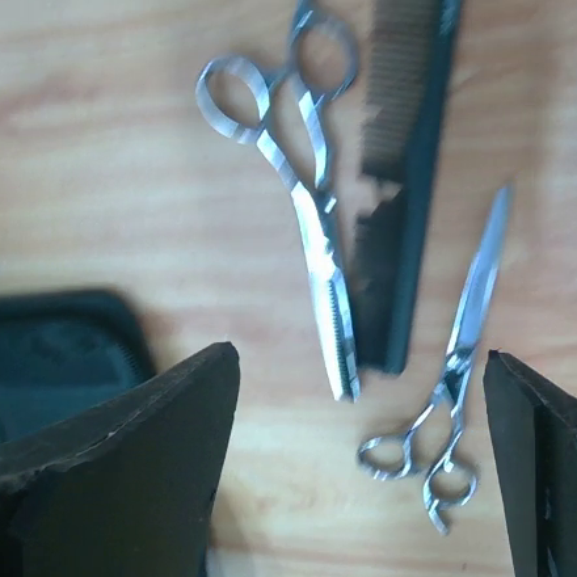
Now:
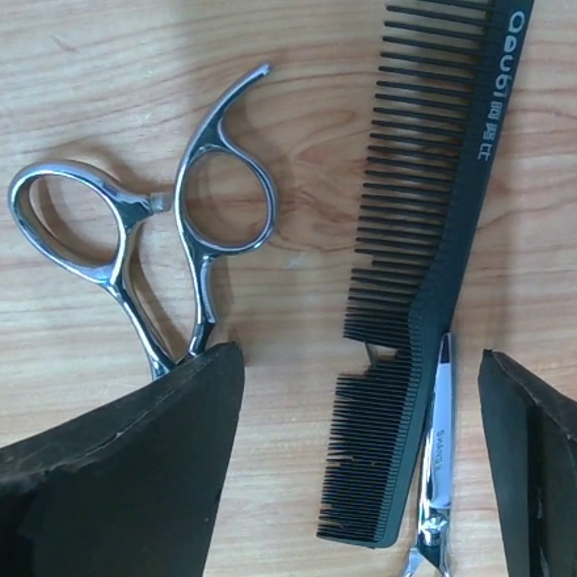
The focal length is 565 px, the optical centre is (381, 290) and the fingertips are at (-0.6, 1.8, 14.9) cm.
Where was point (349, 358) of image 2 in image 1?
[364, 201]
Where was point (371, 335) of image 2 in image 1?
[381, 173]
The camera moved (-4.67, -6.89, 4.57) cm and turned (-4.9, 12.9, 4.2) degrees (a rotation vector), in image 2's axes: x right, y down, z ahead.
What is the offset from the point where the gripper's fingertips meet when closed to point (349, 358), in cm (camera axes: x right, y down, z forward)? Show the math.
Same point in image 1: (364, 201)
Lens distortion: small
Without the rotation = (364, 201) rotated by (4.9, -12.9, -4.2) degrees = (223, 153)
Disparity in y = 153 - 358 = -205 px
Pixels from centre = 153 - 290 = -137 px
Depth = (focal length * move down - pixels from centre * move ahead) / disparity = (565 * (-6.89) - (-137) * 4.57) / (-205) = (-3892.85 - (-626.09)) / (-205) = -3266.76 / (-205) = 15.9 cm
Right of the camera = (x - centre x) * depth / focal length = (349 - 381) * 15.9 / 565 = -0.9 cm
Down from the camera = (y - centre y) * depth / focal length = (358 - 290) * 15.9 / 565 = 1.9 cm
Offset = (right, down, depth) - fingertips = (-0.9, 1.9, 15.9) - (-0.6, 1.8, 14.9) = (-0.3, 0.1, 1.0) cm
Between the fingers? maybe
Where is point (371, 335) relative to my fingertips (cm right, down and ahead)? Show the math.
Same point in image 1: (381, 173)
Lens distortion: small
Without the rotation = (381, 173) rotated by (4.9, -12.9, -4.2) degrees = (239, 123)
Disparity in y = 123 - 335 = -212 px
Pixels from centre = 123 - 290 = -167 px
Depth = (focal length * move down - pixels from centre * move ahead) / disparity = (565 * (-6.89) - (-167) * 4.57) / (-212) = (-3892.85 - (-763.19)) / (-212) = -3129.66 / (-212) = 14.8 cm
Right of the camera = (x - centre x) * depth / focal length = (371 - 381) * 14.8 / 565 = -0.3 cm
Down from the camera = (y - centre y) * depth / focal length = (335 - 290) * 14.8 / 565 = 1.2 cm
Offset = (right, down, depth) - fingertips = (-0.3, 1.2, 14.8) - (-0.6, 1.8, 14.9) = (0.3, -0.6, -0.1) cm
Between the fingers? yes
